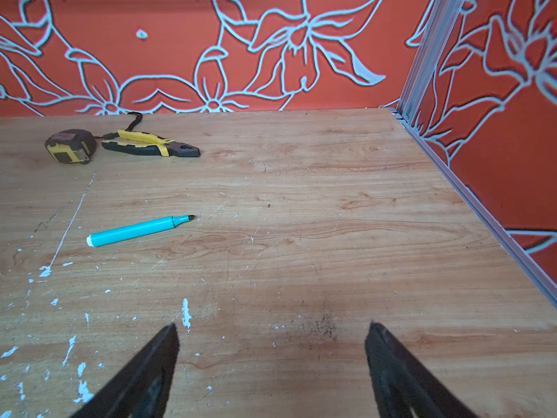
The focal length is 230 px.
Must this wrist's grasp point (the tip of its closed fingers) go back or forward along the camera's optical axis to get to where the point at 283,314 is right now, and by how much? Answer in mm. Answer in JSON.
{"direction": "forward", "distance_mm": 141}

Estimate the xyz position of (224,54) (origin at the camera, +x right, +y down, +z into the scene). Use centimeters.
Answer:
(-11.3, -29.9, 47.3)

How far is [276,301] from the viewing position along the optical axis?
0.803 ft

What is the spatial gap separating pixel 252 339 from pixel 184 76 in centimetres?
50.3

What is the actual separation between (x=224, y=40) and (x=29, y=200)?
0.41m

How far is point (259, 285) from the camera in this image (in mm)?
255

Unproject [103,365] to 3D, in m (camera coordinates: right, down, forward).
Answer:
(-0.153, 0.128, 0.204)

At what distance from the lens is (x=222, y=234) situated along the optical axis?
0.979 ft

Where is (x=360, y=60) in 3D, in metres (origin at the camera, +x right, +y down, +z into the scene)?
(0.177, -0.302, 0.501)

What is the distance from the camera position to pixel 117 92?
1.648 feet

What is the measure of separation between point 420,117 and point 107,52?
691 mm

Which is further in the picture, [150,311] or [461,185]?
[461,185]

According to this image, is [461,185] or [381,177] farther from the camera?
[461,185]

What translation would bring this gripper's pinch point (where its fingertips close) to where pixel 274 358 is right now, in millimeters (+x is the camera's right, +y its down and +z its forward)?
(0, 77, 116)

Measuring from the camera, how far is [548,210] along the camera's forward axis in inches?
12.60

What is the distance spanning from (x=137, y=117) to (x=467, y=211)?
60.6 centimetres

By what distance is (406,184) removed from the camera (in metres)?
0.37

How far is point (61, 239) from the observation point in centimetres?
28.7

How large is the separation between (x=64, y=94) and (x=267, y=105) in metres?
0.45

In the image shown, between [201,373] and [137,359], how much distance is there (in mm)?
159

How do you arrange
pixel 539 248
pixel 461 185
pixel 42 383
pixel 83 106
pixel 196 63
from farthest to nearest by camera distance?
pixel 83 106 → pixel 196 63 → pixel 461 185 → pixel 539 248 → pixel 42 383

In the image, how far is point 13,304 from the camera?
23.5 cm

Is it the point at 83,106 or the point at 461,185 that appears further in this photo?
the point at 83,106

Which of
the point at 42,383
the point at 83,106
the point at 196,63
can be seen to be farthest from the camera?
the point at 83,106

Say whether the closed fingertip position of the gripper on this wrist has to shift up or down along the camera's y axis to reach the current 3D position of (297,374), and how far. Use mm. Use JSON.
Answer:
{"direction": "down", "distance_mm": 85}

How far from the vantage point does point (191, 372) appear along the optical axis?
20.3 cm

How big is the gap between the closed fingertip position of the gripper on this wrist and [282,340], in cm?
14.2
